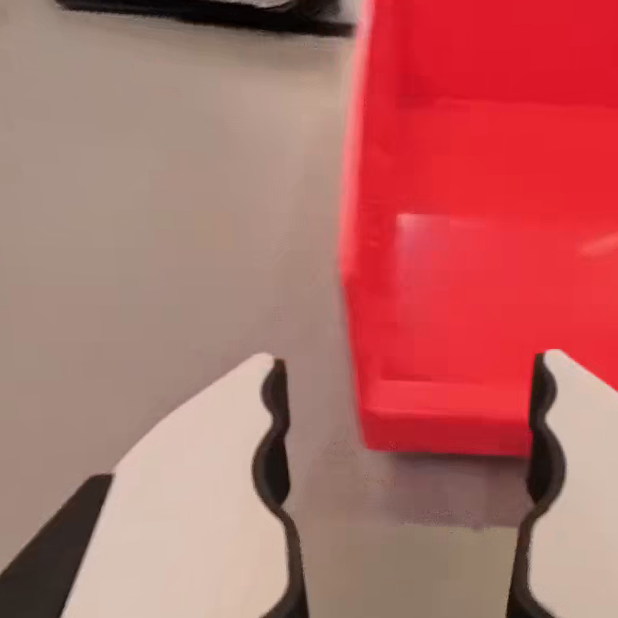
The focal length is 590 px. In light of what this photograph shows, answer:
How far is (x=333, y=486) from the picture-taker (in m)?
0.235

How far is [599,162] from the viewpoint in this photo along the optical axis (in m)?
0.361

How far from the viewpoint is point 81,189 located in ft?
1.247

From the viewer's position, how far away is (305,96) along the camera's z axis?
1.422ft

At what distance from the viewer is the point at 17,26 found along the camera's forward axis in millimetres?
518

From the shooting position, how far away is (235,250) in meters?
0.336

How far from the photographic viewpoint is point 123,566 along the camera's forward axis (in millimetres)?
77

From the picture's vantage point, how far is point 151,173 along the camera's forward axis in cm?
38.7
